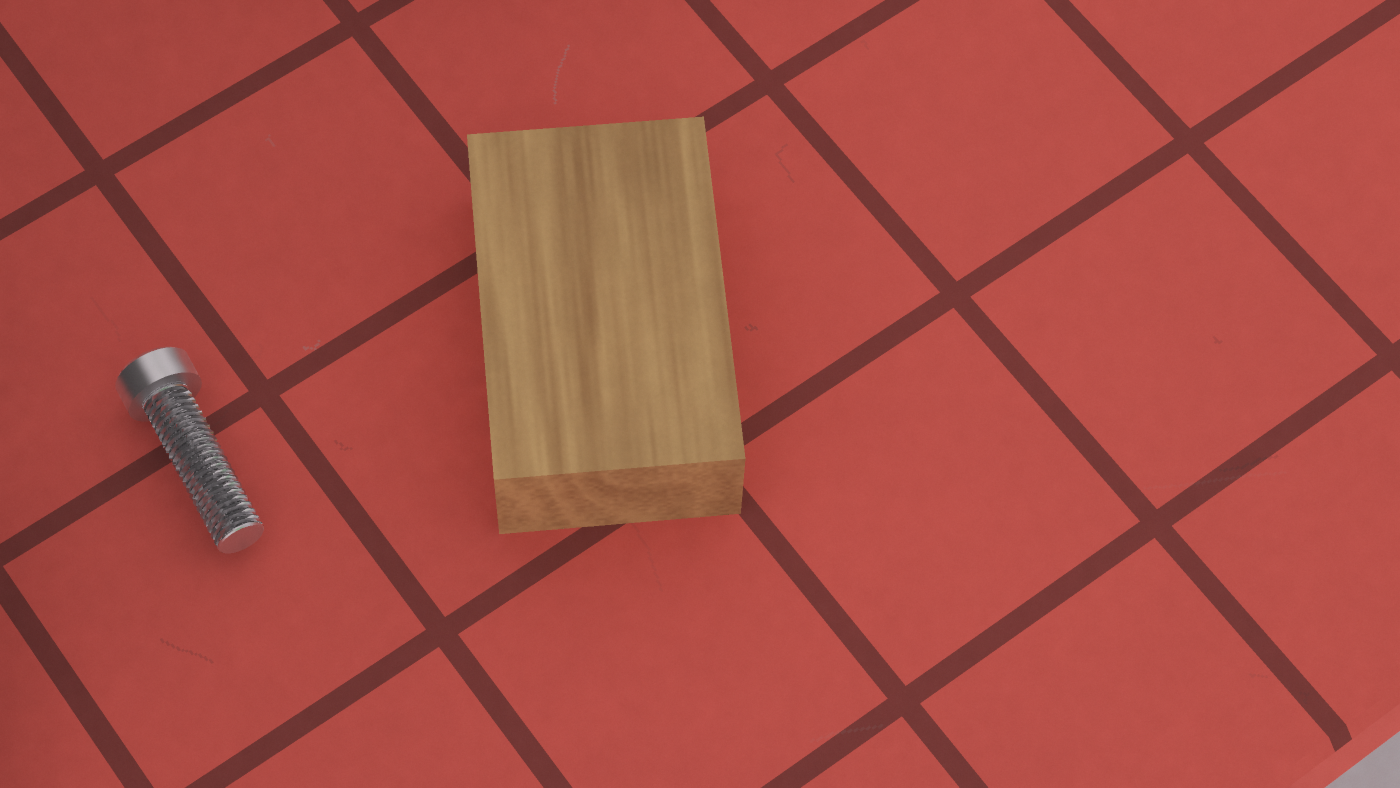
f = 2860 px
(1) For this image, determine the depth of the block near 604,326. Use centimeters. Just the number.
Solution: 43.9
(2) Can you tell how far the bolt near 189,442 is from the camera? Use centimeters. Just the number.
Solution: 44.0
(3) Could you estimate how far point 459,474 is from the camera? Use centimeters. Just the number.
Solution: 45.0
